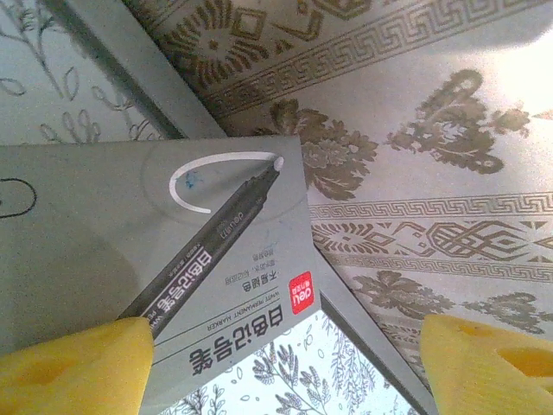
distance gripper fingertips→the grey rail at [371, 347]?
8.0 inches

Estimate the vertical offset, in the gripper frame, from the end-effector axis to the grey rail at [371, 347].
down by 5.7 inches

